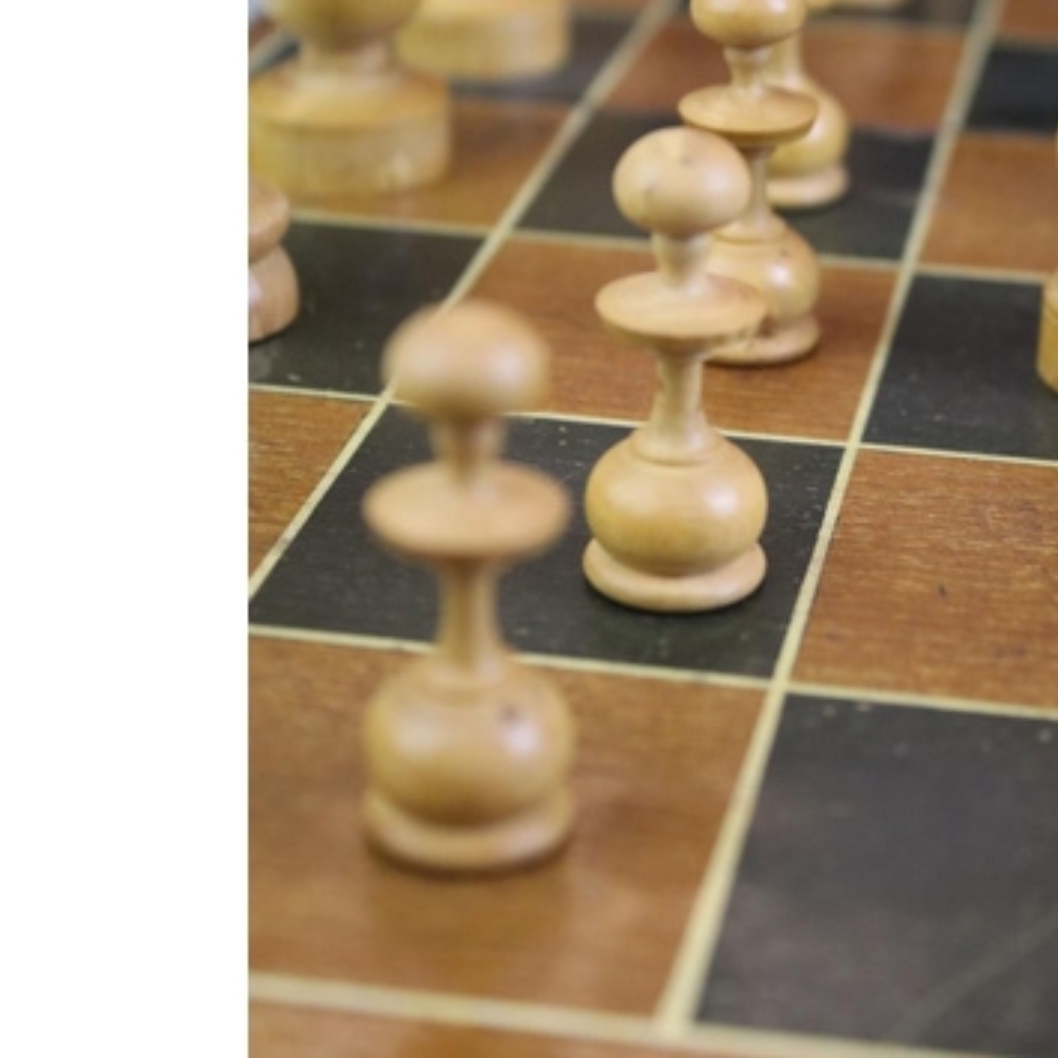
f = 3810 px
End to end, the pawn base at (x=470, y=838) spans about 1.6 centimetres.
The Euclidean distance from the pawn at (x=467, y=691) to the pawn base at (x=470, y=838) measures 1.2 centimetres.
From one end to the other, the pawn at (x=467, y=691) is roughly 4.6 centimetres.
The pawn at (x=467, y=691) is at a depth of 30.7 centimetres.
